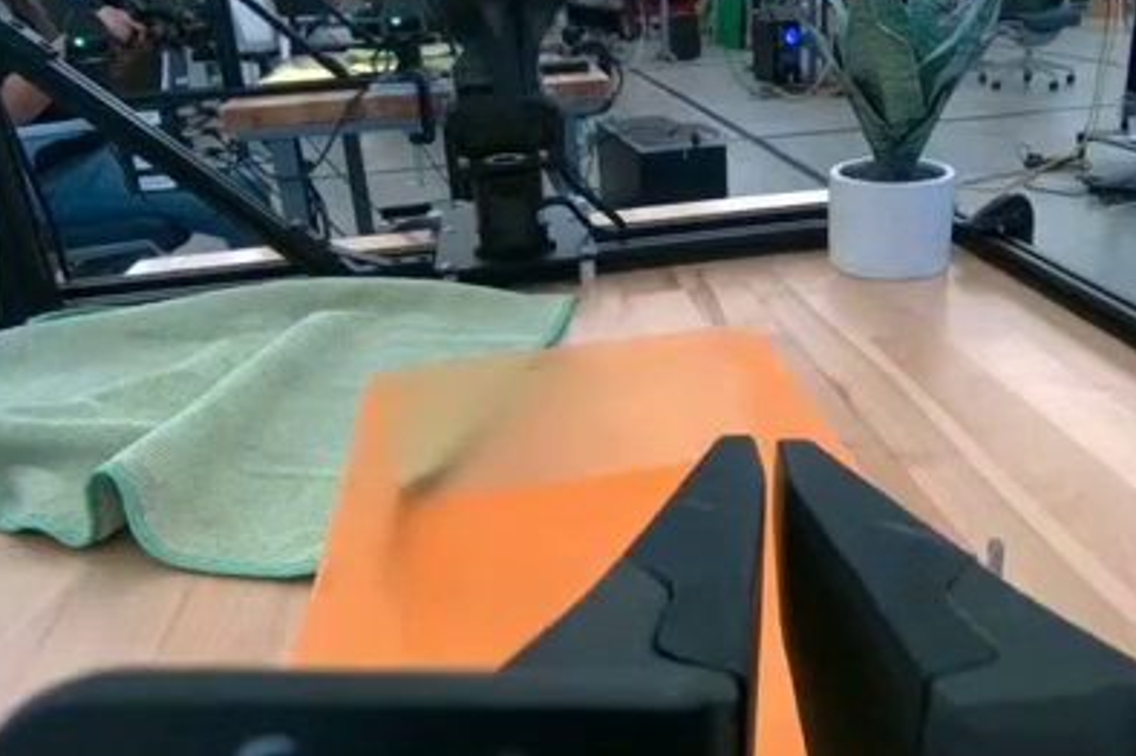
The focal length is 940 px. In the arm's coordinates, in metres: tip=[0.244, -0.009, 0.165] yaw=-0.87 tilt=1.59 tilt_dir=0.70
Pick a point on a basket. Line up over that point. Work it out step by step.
Basket: at (534, 497)
Going straight down, the gripper lands: below the image
Gap right in the image ≈ -0.092 m
Gap up in the image ≈ 0.316 m
Image right, in the arm's axes = (cos(yaw), sin(yaw)) = (cos(-0.87), sin(-0.87)) = (0.645, -0.764)
Image up, in the arm's axes = (-sin(yaw), cos(yaw)) = (0.764, 0.645)
Move = gap right · image right + gap up · image up = -0.092 · (0.645, -0.764) + 0.316 · (0.764, 0.645) = (0.182, 0.274) m
Goal = tip + move = (0.244, -0.009) + (0.182, 0.274) = (0.426, 0.265) m
Distance to move = √(0.182² + 0.274²) = 0.329 m
Lined up to begin with (within 0.02 m)? 0.329 ≥ 0.02, so no
